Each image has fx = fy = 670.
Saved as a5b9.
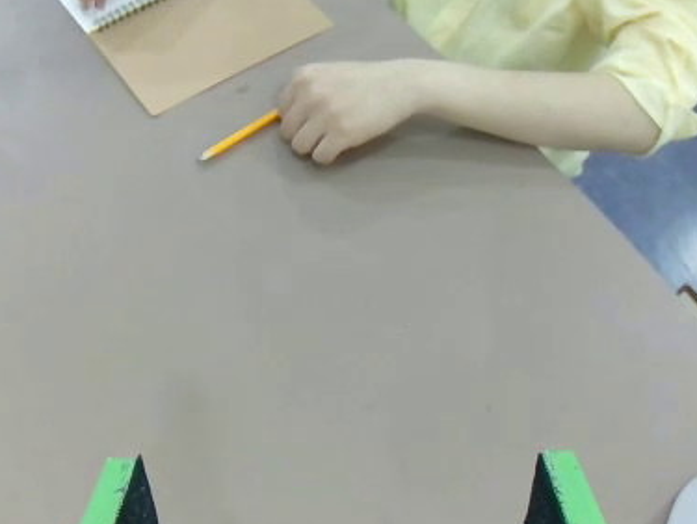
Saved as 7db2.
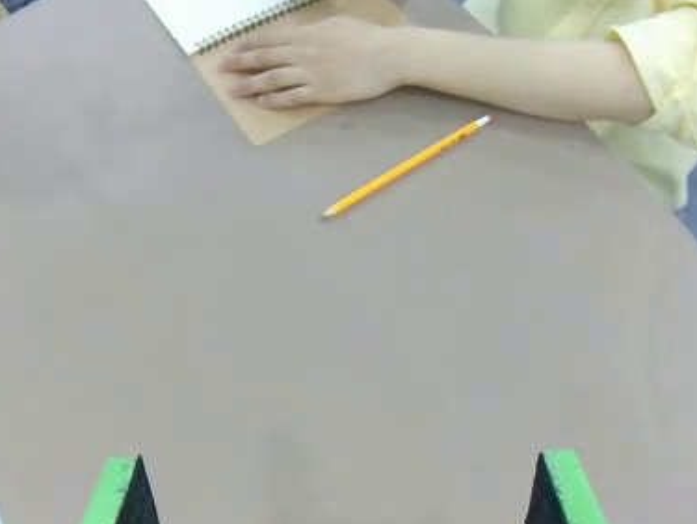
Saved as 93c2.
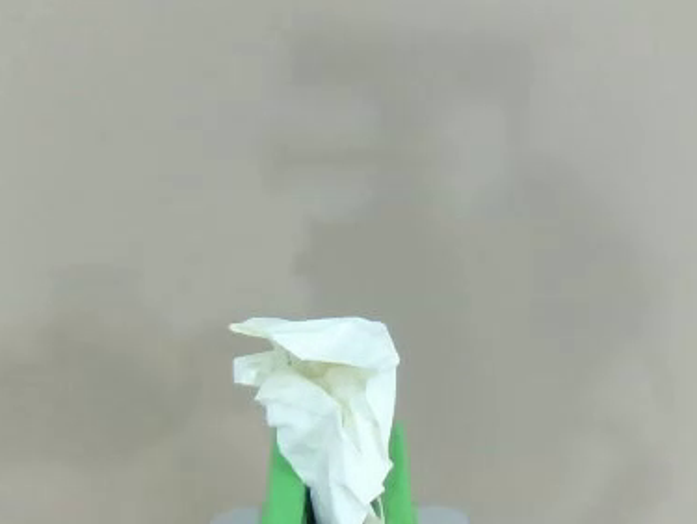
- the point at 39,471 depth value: 0.240 m.
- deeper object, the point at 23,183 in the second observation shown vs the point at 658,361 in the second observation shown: The point at 23,183 in the second observation shown.
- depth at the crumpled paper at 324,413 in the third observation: 0.119 m.
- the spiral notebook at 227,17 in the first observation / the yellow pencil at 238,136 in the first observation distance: 0.159 m.
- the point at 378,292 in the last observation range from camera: 0.227 m.
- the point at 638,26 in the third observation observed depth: 0.213 m.
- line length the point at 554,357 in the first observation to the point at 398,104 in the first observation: 0.238 m.
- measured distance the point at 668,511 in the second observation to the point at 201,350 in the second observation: 0.366 m.
